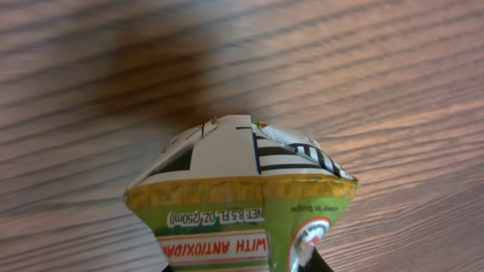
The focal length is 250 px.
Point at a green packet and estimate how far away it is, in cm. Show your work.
Pixel: (243, 193)
Opposite edges: (125, 192), (354, 194)
Size in the image = √((354 - 125)² + (194 - 192)²) = 229 px
Actual size ≈ 6.1 cm
Depth = focal length · actual size / size in the image = 250 · 6.1 / 229 = 6.7 cm
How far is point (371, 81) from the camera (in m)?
0.127
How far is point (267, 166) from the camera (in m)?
0.066
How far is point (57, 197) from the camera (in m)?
0.109
